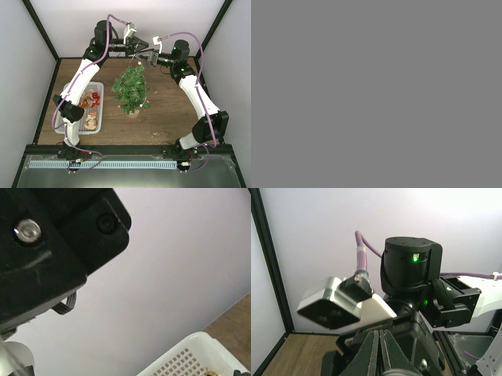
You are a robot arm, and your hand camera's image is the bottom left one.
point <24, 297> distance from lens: 7.3cm
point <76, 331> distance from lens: 80.8cm
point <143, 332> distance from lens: 84.6cm
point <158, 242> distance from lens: 78.0cm
